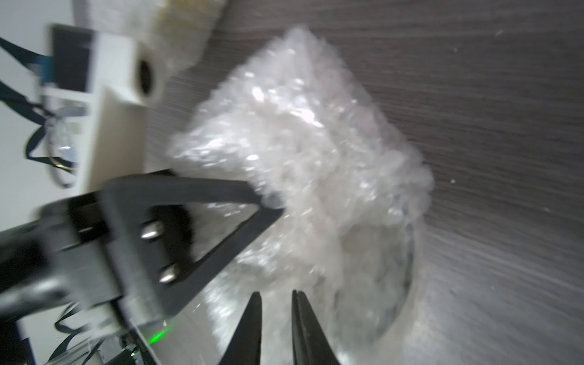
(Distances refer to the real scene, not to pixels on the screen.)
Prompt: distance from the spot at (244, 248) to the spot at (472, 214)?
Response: about 4.5 inches

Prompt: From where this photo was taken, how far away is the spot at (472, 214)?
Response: about 4.0 inches

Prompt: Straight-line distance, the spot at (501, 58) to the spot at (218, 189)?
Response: about 5.4 inches

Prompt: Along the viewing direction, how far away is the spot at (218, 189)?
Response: about 3.7 inches

